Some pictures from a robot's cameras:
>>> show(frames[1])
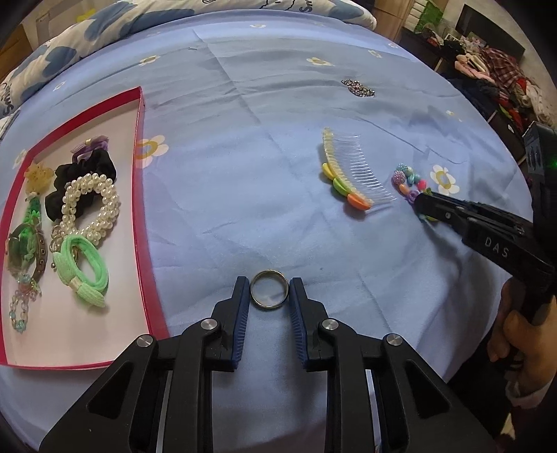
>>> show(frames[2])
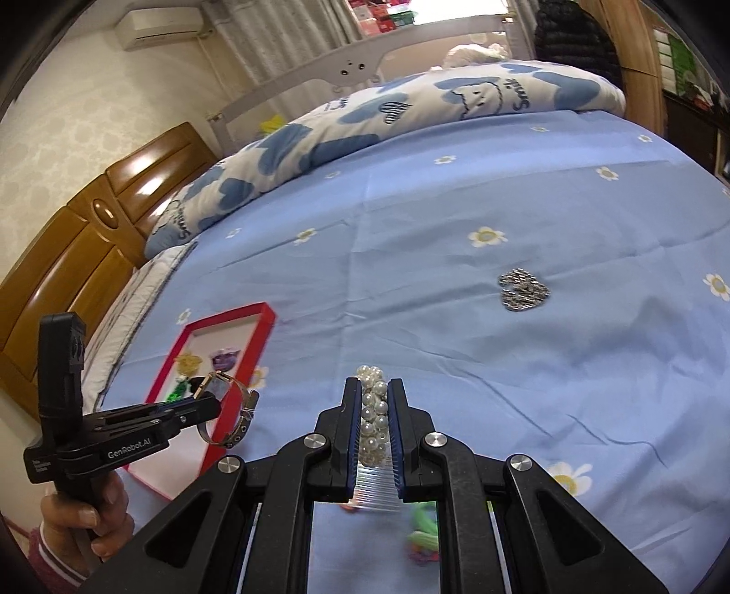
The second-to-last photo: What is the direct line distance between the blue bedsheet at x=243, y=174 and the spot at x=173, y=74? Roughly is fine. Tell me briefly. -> Around 24cm.
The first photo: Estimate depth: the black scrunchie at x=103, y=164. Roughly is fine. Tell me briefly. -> 14cm or so.
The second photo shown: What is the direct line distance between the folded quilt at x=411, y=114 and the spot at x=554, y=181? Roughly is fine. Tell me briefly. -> Around 52cm, point to point.
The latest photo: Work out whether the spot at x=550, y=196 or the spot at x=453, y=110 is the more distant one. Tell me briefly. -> The spot at x=453, y=110 is deeper.
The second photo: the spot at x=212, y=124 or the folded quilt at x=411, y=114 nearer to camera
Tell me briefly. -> The folded quilt at x=411, y=114 sits closer.
